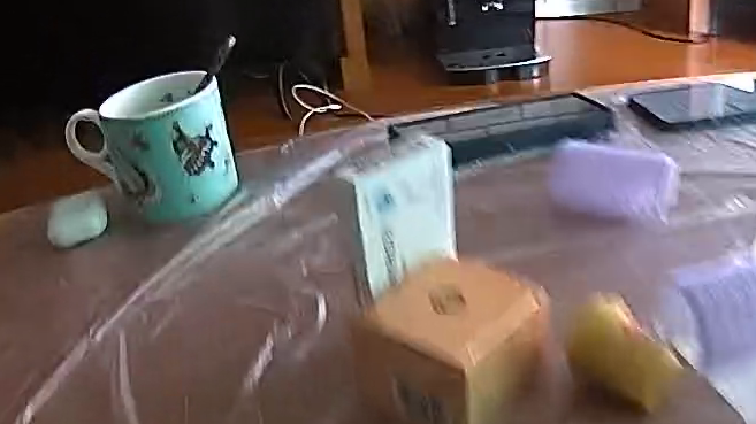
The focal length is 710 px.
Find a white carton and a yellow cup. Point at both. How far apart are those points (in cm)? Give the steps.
White carton: pixel (402, 217), depth ≈ 28.8 cm
Yellow cup: pixel (620, 355), depth ≈ 27.8 cm
Offset across the image ≈ 10.4 cm
Depth offset = 28.8 − 27.8 = 1.0 cm
Straight-line distance = √(offset across the image² + depth offset²) = √(10.4² + 1.0²) = 10.4 cm
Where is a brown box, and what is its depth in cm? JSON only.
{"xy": [453, 367], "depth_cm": 25.0}
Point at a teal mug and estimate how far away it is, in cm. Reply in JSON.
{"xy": [166, 148], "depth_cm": 41.6}
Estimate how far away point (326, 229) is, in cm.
42.0
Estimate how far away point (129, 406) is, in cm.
30.3
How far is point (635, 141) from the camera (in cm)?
49.5
